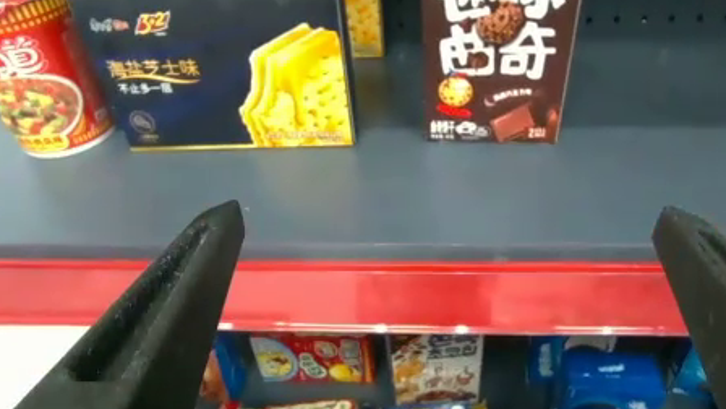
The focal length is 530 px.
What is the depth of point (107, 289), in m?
0.309
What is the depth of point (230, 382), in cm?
66.8
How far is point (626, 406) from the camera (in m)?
0.529
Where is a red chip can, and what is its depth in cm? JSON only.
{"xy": [12, 41], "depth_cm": 30.9}
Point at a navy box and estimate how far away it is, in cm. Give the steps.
Pixel: (221, 60)
Edge pixels: (93, 66), (347, 58)
Size in the image = sqrt((347 - 93)^2 + (66 - 58)^2) = 254 px
Real size ≈ 16.1 cm
Distance from the camera = focal length * real size / size in the image = 530 * 16.1 / 254 = 33.6 cm
